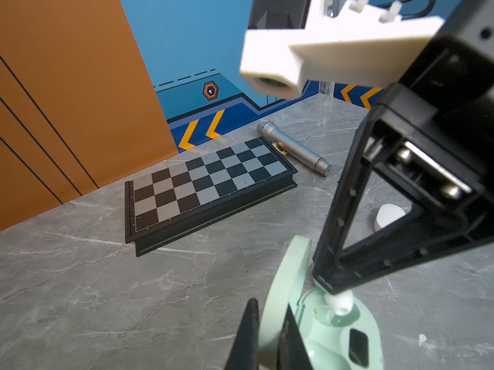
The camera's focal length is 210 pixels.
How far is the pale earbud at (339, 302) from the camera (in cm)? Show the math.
True size ≈ 1.3 cm
Endpoints: (327, 304), (352, 302)
Size in pixels = √((352 − 327)² + (304 − 302)²) = 25 px
Depth = focal length × true size ÷ size in pixels = 210 × 1.3 ÷ 25 = 10.9 cm
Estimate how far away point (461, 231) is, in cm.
8.0
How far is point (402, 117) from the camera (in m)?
0.077
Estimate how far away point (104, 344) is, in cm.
27.3
